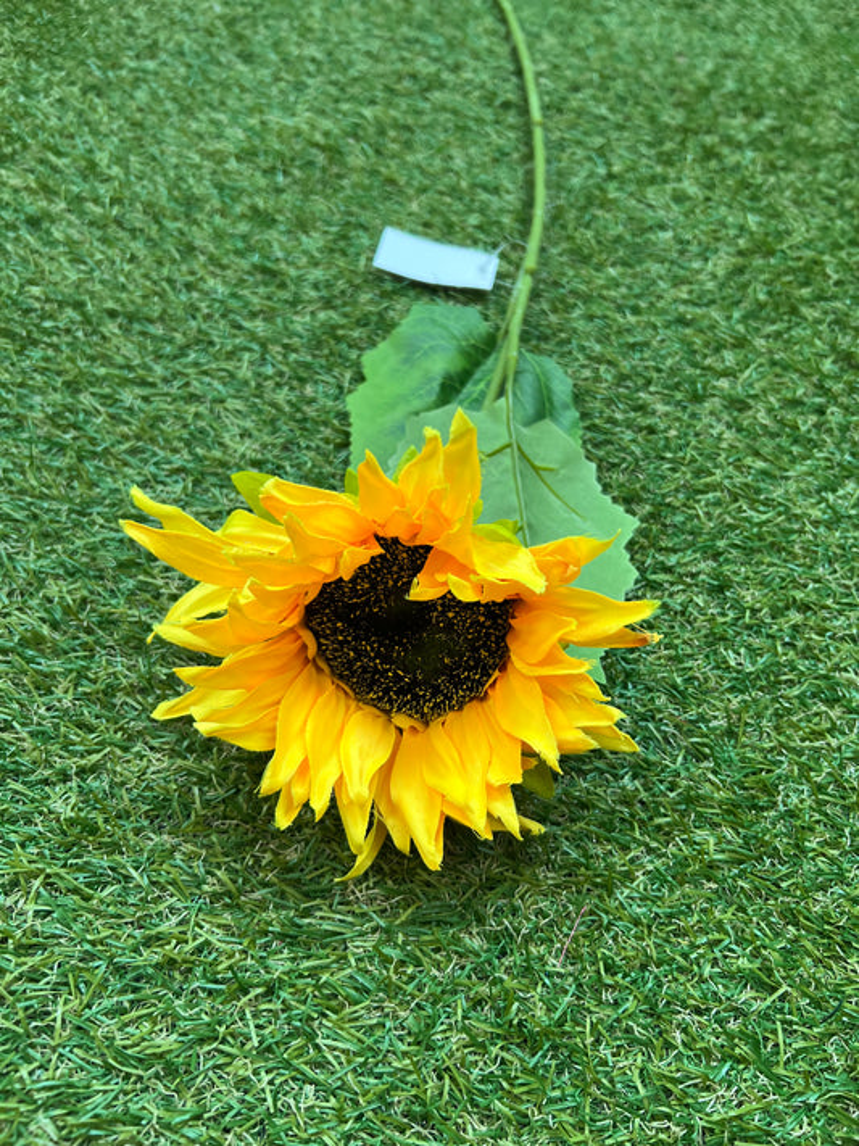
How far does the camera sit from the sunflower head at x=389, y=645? 0.424 meters.
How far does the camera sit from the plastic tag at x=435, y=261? 0.588 meters.
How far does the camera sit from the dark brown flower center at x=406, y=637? 0.424 meters.
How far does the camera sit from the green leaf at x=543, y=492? 0.473 meters.
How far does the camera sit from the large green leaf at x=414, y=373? 0.528 meters.
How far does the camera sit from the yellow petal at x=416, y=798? 0.420 meters.
